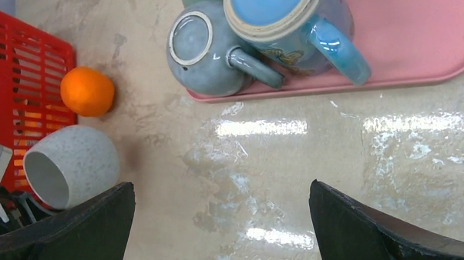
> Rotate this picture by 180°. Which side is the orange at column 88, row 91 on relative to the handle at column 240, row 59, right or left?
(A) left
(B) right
(B)
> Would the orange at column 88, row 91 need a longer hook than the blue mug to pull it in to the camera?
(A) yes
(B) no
(A)
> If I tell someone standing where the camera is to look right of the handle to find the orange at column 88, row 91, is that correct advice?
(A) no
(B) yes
(A)
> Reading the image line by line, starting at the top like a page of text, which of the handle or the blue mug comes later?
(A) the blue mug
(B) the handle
(B)
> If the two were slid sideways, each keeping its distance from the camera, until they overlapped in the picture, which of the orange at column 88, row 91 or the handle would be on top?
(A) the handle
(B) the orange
(A)
